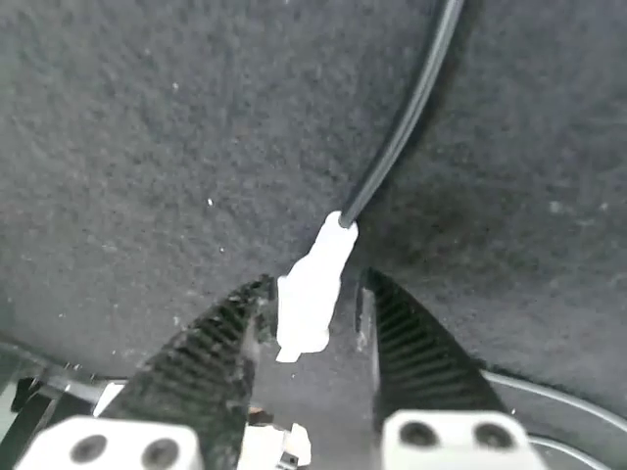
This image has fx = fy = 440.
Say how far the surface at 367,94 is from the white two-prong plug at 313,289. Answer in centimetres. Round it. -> 5 centimetres.
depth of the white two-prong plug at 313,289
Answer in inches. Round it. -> 5 inches.
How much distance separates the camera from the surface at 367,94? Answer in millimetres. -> 87 millimetres.
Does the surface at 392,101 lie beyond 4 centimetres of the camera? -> Yes.
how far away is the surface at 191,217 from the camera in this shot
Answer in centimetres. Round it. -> 12 centimetres.
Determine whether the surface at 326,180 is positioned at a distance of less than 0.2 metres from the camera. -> Yes.
